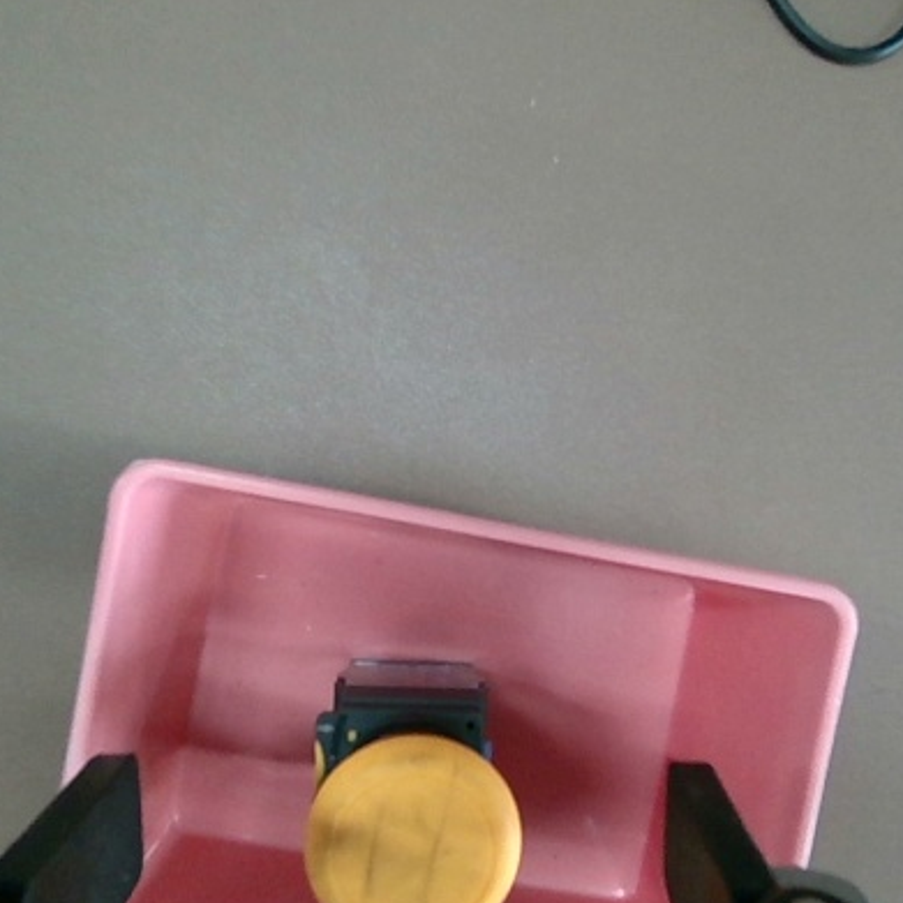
- the yellow cap at x=412, y=839 alignment move from the gripper's centerline: Right 0.1 cm, then down 0.7 cm
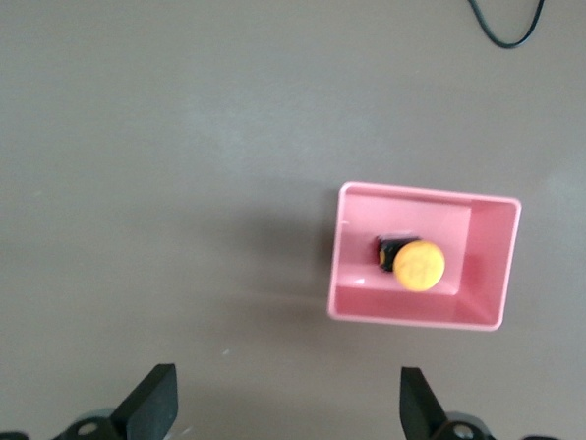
- the pink tray at x=423, y=195 alignment move from the gripper's centerline: Right 10.2 cm, then up 7.7 cm
